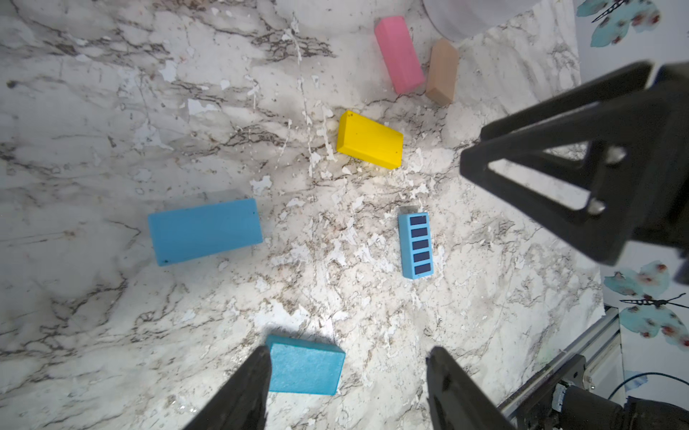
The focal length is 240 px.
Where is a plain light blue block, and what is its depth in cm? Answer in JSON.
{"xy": [204, 230], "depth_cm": 14.8}
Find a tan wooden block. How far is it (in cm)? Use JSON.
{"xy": [443, 54], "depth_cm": 26.5}
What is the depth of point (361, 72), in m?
0.226
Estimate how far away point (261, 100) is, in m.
0.181
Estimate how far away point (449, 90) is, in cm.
26.8
